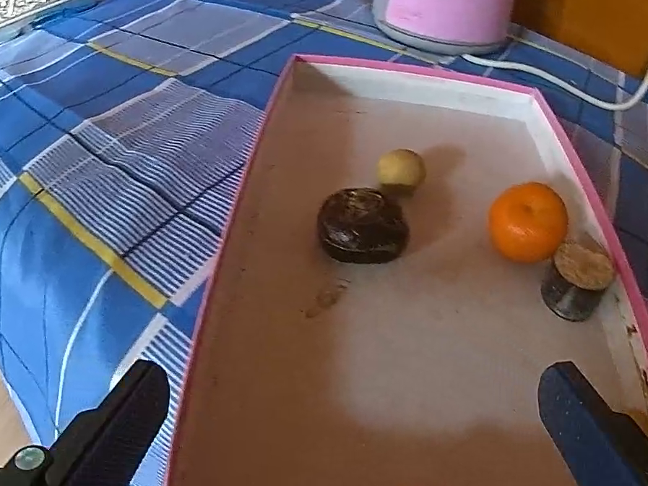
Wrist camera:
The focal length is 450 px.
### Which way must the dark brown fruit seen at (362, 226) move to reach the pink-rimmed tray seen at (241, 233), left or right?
left

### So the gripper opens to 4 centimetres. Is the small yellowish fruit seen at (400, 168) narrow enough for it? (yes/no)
Yes

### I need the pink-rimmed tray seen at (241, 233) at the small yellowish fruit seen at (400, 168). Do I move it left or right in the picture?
right

